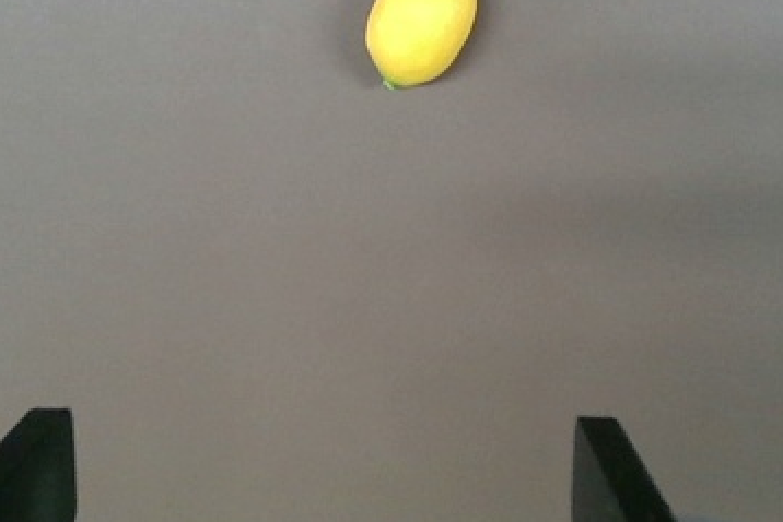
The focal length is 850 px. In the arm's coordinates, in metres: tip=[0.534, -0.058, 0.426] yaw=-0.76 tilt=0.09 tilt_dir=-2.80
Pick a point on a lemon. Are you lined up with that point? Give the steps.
Lemon: pixel (427, 3)
Where the gripper would land: (389, 122)
Gap right in the picture ≈ 0.027 m
Gap up in the picture ≈ 0.082 m
Picture right, in the arm's axes = (cos(yaw), sin(yaw)) = (cos(-0.76), sin(-0.76)) = (0.725, -0.689)
Picture up, in the arm's axes = (-sin(yaw), cos(yaw)) = (0.689, 0.725)
Move = gap right × picture right + gap up × picture up = 0.027 × (0.725, -0.689) + 0.082 × (0.689, 0.725) = (0.076, 0.041) m
New position = tip + move = (0.534, -0.058) + (0.076, 0.041) = (0.610, -0.017) m
Distance to move = √(0.076² + 0.041²) = 0.086 m
Lined up (within 0.02 m)? 0.086 ≥ 0.02, so no
